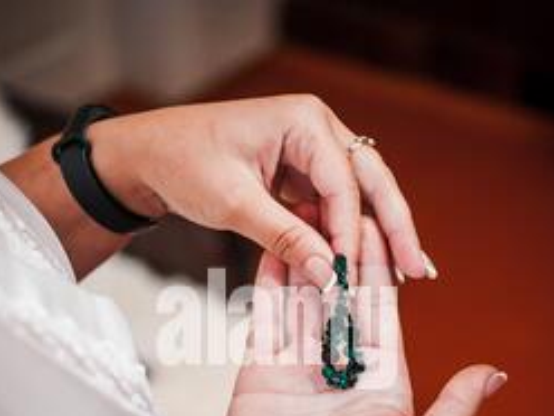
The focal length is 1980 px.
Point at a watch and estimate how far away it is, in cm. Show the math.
Position in the image: (88, 175)
Endpoints: (72, 115), (117, 231)
Apparent size = √((117 - 72)² + (231 - 115)²) = 124 px
Physical size ≈ 5.7 cm
Depth = focal length · physical size / apparent size = 1980 · 5.7 / 124 = 91.0 cm
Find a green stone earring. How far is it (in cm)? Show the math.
Position in the image: (340, 336)
Endpoints: (340, 256), (340, 388)
Apparent size = 388 - 256 = 132 px
Physical size ≈ 5.2 cm
Depth = focal length · physical size / apparent size = 1980 · 5.2 / 132 = 78.0 cm
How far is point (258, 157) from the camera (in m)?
0.84
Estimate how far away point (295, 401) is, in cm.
80.0
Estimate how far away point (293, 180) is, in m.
0.84
